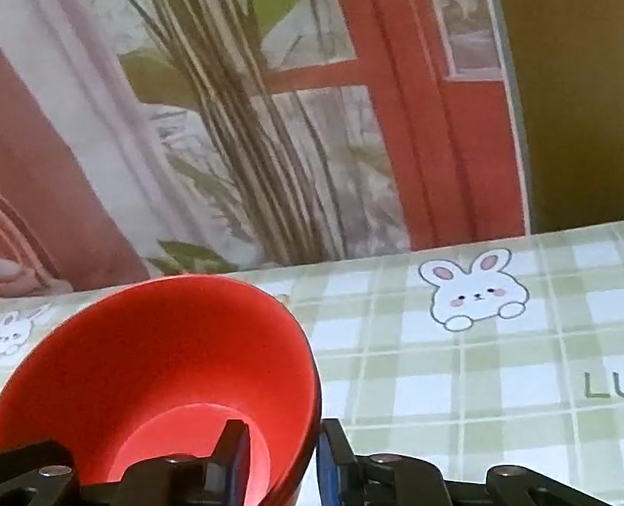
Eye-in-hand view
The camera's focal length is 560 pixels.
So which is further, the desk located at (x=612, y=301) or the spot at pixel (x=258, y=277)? The spot at pixel (x=258, y=277).
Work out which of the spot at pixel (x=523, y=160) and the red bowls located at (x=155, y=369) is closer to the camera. The red bowls located at (x=155, y=369).
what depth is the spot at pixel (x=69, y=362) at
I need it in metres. Approx. 0.185 m.
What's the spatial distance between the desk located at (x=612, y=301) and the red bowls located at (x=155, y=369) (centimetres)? Approx. 31.4 cm.
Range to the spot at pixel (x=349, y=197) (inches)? Approx. 20.1 in.
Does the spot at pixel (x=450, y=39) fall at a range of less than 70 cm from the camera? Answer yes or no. Yes.
